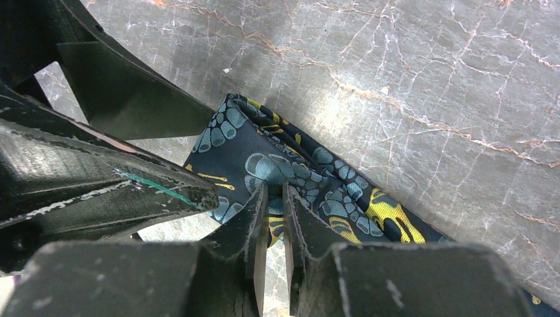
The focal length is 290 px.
### How far to go forward till I'm level with the patterned cloth near <253, 150>? Use inches. Format: JSON
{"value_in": 0.4}

### Please report the left/right offset of the patterned cloth near <253, 150> from the gripper. Use inches. Format: JSON Use signs: + is right.
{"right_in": -0.4}

